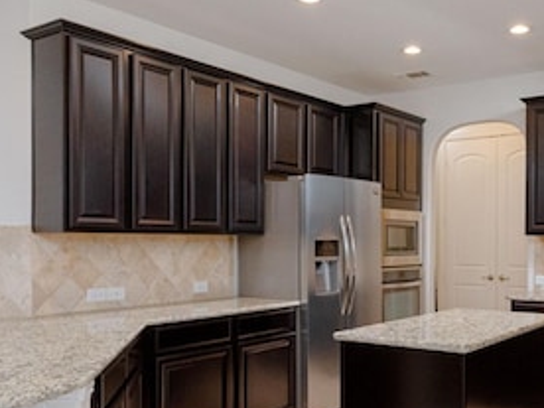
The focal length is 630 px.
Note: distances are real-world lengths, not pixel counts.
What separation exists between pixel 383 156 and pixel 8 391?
3.86 m

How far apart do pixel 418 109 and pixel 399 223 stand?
122cm

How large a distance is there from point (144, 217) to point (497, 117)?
10.3 ft

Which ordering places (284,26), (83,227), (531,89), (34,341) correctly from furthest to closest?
(531,89), (284,26), (83,227), (34,341)

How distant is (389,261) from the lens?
16.9 ft

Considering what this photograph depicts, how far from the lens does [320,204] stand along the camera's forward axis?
14.6 ft

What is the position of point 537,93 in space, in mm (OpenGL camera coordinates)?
(2218, 927, -5111)

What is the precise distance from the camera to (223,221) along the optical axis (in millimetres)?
4342

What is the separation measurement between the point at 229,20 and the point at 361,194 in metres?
1.52

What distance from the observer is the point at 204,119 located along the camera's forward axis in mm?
4231

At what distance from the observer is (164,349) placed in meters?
3.52

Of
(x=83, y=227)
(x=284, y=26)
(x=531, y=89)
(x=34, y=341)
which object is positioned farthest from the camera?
(x=531, y=89)

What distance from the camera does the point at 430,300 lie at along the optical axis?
583 cm

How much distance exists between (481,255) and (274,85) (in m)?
2.95

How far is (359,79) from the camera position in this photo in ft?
18.6

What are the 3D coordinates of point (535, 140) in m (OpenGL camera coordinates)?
(2.04, 0.49, -4.71)

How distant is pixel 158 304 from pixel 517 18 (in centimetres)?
296

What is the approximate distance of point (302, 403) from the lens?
4.38 m

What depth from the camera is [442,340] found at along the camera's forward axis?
2499 mm

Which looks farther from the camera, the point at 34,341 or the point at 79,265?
the point at 79,265

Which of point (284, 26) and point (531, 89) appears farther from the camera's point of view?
point (531, 89)

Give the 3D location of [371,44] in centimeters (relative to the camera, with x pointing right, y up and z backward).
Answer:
(73, 114, -460)

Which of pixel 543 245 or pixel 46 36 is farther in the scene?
pixel 543 245
